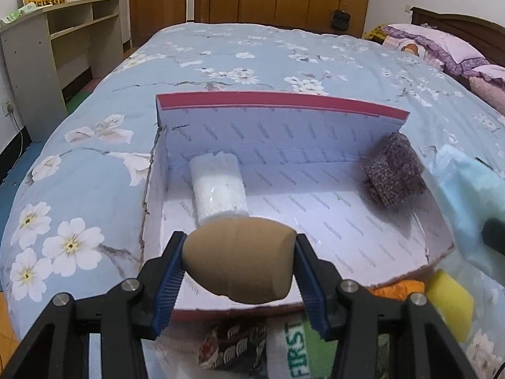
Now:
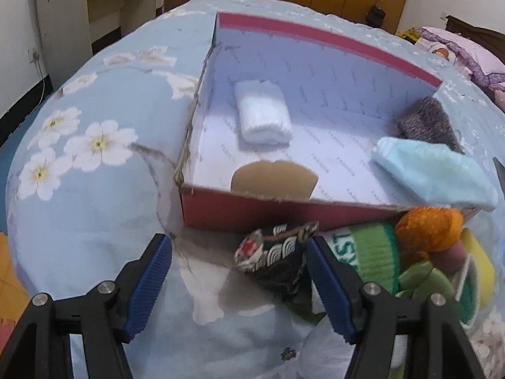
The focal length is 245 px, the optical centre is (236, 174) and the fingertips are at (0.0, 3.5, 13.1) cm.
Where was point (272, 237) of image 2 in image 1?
[227, 340]
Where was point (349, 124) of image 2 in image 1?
[310, 179]
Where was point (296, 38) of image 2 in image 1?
[242, 106]
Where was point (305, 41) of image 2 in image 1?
[253, 107]
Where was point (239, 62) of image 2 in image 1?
[189, 139]
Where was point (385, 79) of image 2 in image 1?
[345, 125]
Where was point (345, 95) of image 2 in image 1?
[305, 148]
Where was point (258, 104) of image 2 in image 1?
[212, 186]
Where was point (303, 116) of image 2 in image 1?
[261, 182]
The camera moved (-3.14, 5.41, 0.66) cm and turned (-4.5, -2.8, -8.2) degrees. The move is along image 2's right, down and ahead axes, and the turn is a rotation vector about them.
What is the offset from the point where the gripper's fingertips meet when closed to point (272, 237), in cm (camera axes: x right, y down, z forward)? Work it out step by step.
Same point in image 1: (227, 340)
Lens distortion: too large to triangulate
Estimated depth ≈ 12.1 cm
Right of the camera = (x - centre x) * depth / focal length = (272 - 236) * 12.1 / 245 = 1.8 cm
Down from the camera = (y - centre y) * depth / focal length = (237 - 174) * 12.1 / 245 = 3.1 cm
Offset = (right, down, depth) - fingertips = (1.8, 3.1, 12.1) - (0.0, 3.5, 13.1) = (1.8, -0.4, -1.0) cm
Would the fingertips close on that exact spot? yes
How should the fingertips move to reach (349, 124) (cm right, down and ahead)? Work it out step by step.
Same point in image 1: (310, 179)
Lens distortion: too large to triangulate
Estimated depth ≈ 25.0 cm
Right of the camera ≈ 12.6 cm
Down from the camera ≈ -5.6 cm
Offset = (right, down, depth) - fingertips = (12.6, -5.6, 25.0) - (0.0, 3.5, 13.1) = (12.6, -9.1, 11.9) cm
Would the fingertips close on that exact spot? no
